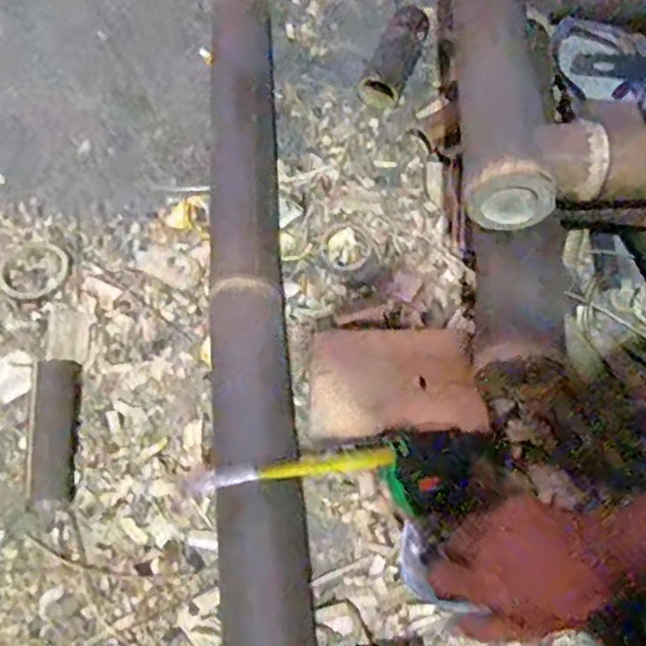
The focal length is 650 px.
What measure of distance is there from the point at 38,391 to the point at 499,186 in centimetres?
48.2

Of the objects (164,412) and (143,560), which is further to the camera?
(164,412)

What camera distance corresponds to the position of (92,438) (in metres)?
0.660

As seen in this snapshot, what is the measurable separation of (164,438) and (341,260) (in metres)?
0.267

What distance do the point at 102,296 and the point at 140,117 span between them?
10.09 inches

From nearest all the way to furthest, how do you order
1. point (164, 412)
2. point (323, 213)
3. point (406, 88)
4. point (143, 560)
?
point (143, 560) → point (164, 412) → point (323, 213) → point (406, 88)

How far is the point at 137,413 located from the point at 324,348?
20.4 cm

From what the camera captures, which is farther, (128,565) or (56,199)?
(56,199)

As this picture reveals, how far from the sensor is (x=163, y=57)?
878 mm

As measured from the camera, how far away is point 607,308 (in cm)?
69.6

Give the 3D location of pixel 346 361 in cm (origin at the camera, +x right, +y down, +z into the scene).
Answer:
(2.3, 3.8, 63.8)

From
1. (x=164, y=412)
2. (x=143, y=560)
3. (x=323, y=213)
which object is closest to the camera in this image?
(x=143, y=560)

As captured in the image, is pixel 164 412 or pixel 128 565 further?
pixel 164 412

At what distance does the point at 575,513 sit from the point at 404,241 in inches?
13.45

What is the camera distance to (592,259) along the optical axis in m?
0.721

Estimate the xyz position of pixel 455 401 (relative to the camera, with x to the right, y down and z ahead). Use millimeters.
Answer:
(129, 76, 630)

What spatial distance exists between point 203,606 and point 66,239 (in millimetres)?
433

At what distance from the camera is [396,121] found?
0.818 metres

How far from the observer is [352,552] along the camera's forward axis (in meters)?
0.603

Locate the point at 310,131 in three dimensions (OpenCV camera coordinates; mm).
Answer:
(-15, -237, 818)

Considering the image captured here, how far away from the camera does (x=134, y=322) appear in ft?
2.362

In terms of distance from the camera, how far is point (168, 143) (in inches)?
32.38

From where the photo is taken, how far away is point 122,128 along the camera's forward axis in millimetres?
834
